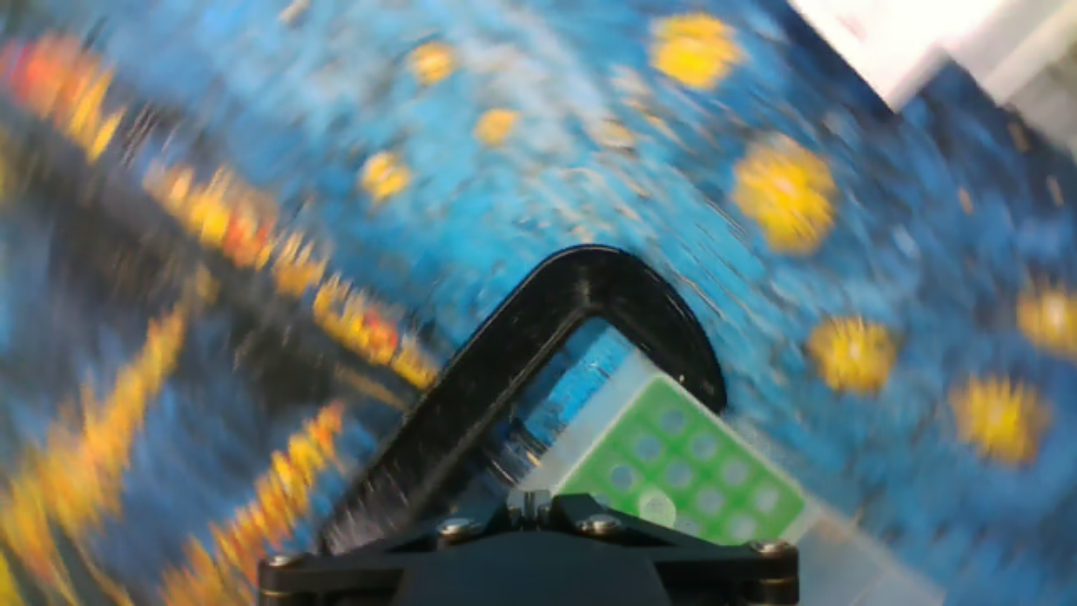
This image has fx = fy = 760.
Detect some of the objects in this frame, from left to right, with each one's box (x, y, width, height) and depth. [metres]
- black plastic handle: [320, 246, 407, 308]; 0.459 m
- green and white box: [520, 355, 424, 251]; 0.333 m

